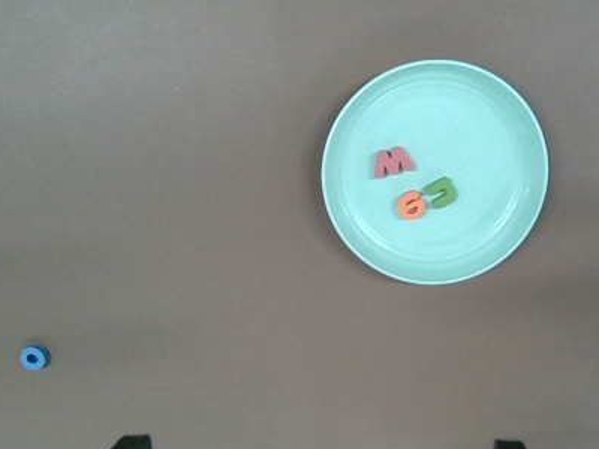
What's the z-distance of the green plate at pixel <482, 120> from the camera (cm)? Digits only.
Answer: 50.0
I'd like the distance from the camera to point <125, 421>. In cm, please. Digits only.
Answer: 62.1
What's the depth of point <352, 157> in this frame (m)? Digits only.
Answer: 0.521
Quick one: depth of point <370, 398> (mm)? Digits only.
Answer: 579
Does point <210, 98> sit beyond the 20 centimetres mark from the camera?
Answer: yes
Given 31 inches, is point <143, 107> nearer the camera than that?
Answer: yes
